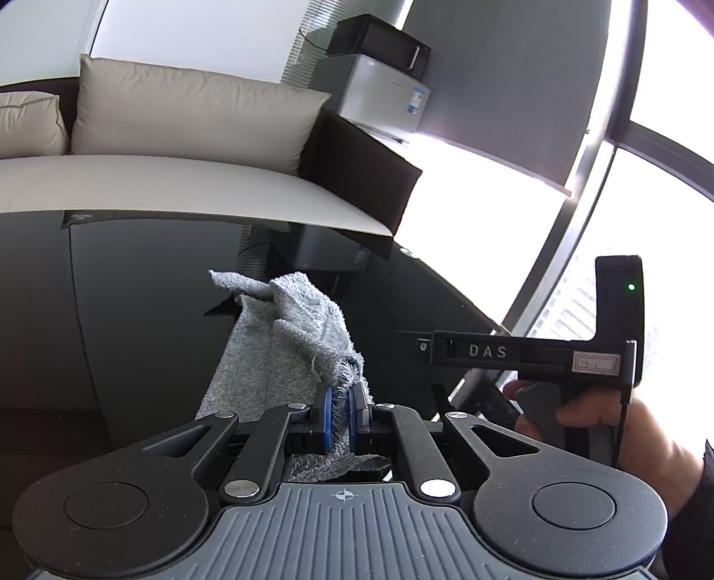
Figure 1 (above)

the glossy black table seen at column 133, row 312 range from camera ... 0.25 m
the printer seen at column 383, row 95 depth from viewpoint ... 1.41 m
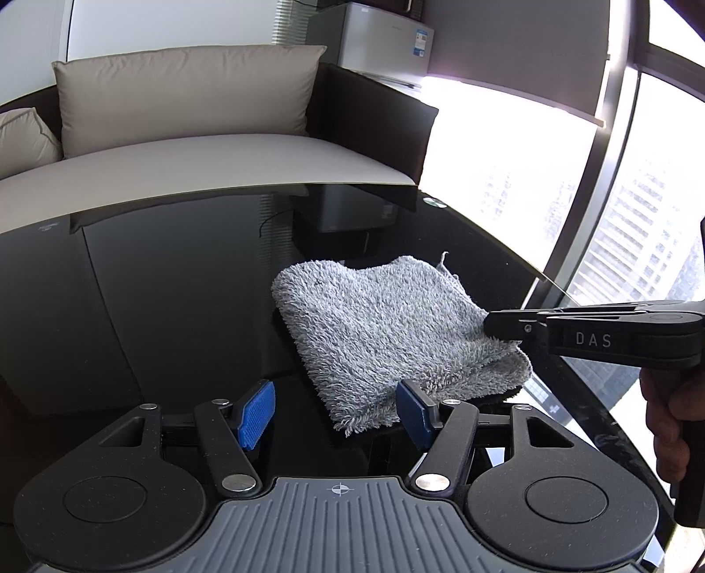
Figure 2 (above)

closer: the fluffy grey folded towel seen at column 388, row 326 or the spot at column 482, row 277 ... The fluffy grey folded towel seen at column 388, row 326
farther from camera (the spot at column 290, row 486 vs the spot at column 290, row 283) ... The spot at column 290, row 283
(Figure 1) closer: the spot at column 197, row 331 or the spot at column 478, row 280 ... The spot at column 197, row 331
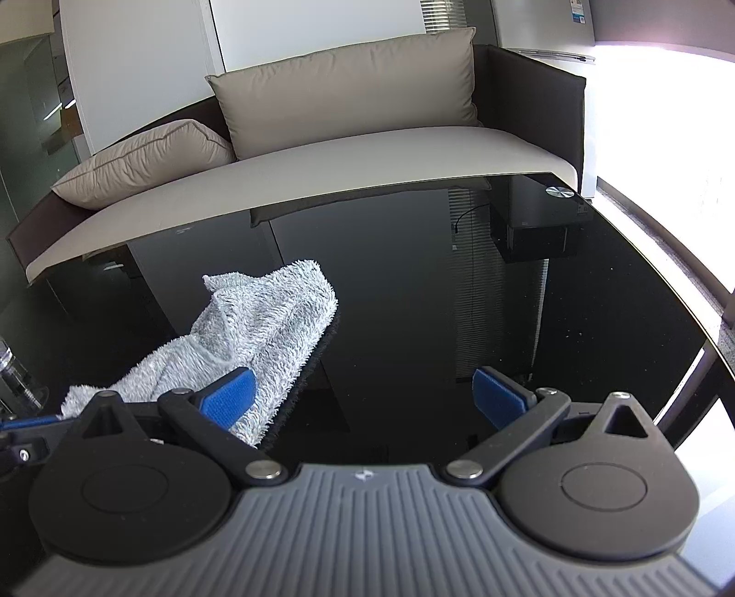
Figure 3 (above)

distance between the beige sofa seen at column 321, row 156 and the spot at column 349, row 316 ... 0.70 m
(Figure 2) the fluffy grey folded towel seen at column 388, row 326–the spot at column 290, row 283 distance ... 0.07 m
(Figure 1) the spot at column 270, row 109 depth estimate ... 1.06 m
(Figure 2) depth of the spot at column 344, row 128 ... 1.03 m
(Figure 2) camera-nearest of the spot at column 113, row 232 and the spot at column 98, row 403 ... The spot at column 98, row 403
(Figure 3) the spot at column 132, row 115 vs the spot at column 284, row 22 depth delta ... 0.22 m
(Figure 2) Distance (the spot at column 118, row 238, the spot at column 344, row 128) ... 0.96 m
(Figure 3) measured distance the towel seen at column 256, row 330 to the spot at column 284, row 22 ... 1.49 m
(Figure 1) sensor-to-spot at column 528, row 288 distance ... 1.18 m
